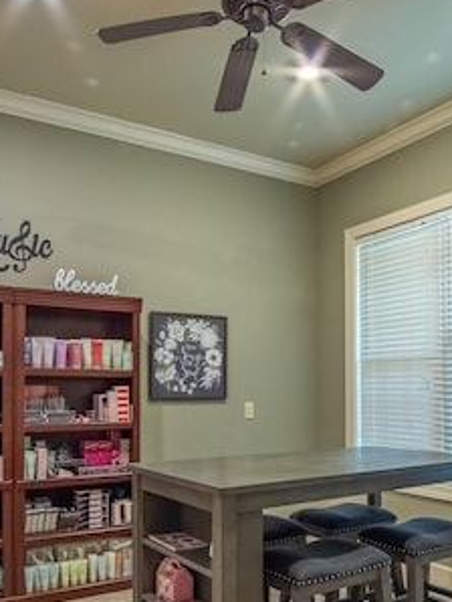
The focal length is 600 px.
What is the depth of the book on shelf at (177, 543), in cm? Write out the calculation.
Endpoints: (147, 536), (209, 546)
Real size ≈ 26.5 cm
Size in the image = √((209 − 147)² + (546 − 536)²) = 63 px
Depth = focal length × real size / size in the image = 600 × 26.5 / 63 = 252.4 cm
